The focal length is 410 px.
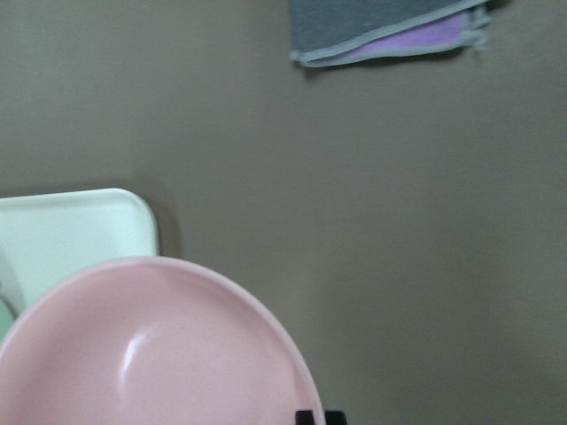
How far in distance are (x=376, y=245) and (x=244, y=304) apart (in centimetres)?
12.8

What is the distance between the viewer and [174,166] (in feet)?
1.136

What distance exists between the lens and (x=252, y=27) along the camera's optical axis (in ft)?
1.045

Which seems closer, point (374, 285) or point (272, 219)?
point (374, 285)

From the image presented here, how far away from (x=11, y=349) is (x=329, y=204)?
20.5 centimetres

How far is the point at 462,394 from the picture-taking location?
0.270m

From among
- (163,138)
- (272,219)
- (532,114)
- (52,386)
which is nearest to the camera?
(52,386)

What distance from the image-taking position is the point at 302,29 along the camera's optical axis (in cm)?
30.2

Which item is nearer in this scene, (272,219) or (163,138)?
(272,219)

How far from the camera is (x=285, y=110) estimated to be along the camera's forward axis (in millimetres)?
310

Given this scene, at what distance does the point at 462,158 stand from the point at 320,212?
0.102 meters

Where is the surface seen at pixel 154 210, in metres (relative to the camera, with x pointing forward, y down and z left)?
(0.354, -0.001, 0.112)

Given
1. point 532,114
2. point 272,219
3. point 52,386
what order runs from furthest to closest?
point 272,219 > point 532,114 > point 52,386

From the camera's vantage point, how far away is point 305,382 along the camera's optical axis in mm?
173

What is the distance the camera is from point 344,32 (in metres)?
0.291

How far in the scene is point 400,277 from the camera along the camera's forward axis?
11.13 inches

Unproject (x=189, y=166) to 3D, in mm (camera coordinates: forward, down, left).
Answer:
(341, -38, 79)

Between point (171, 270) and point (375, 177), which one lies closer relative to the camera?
point (171, 270)

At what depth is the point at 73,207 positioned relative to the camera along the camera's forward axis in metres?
0.383

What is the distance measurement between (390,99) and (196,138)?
157mm

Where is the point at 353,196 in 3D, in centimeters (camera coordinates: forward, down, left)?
(29.3, -1.1, -4.9)

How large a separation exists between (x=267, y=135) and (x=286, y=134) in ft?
0.053

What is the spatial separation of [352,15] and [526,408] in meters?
0.285
